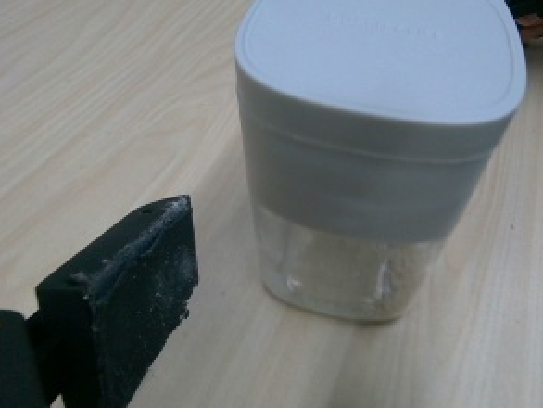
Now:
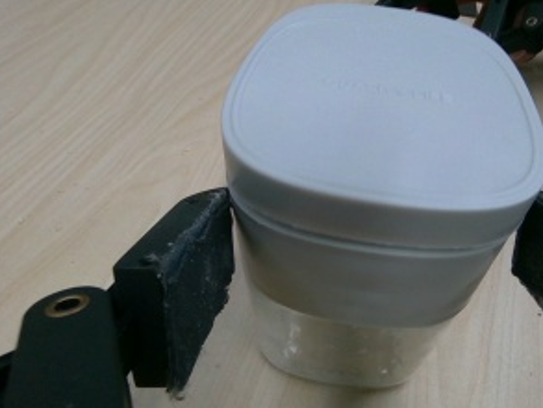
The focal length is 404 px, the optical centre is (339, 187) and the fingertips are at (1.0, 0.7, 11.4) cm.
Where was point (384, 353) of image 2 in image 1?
[376, 277]
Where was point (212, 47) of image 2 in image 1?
[233, 11]
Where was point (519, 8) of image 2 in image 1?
out of view
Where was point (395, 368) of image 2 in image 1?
[387, 297]
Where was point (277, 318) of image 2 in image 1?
[277, 235]
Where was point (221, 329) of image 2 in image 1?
[227, 261]
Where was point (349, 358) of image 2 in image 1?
[343, 283]
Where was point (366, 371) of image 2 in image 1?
[358, 300]
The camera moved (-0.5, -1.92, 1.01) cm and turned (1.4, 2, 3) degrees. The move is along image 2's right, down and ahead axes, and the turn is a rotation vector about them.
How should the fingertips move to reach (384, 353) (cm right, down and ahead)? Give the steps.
Match in image 1: (376, 277)
Lens distortion: small
With the camera's turn undone = (376, 277) rotated by (-1.4, -2, -3) degrees = (367, 285)
Shift in y = 285 - 353 = -68 px
Pixels from centre = 285 - 187 = 98 px
Depth = (focal length * move down - pixels from centre * move ahead) / shift = (404 * (-1.92) - 98 * 1.01) / (-68) = (-775.68 - 98.98) / (-68) = -874.66 / (-68) = 12.9 cm
Right of the camera = (x - centre x) * depth / focal length = (384 - 339) * 12.9 / 404 = 1.4 cm
Down from the camera = (y - centre y) * depth / focal length = (353 - 187) * 12.9 / 404 = 5.3 cm
Offset = (right, down, depth) - fingertips = (1.4, 5.3, 12.9) - (1.0, 0.7, 11.4) = (0.4, 4.6, 1.5) cm
Between the fingers? no
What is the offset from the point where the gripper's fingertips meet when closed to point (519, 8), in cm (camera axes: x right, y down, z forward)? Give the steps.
Match in image 1: out of view, so can't triangulate
Depth by eye ≈ 22.5 cm
Right of the camera ≈ 10.1 cm
Down from the camera ≈ -10.1 cm
Offset = (right, down, depth) - fingertips = (10.1, -10.1, 22.5) - (1.0, 0.7, 11.4) = (9.1, -10.8, 11.1) cm
Between the fingers? no
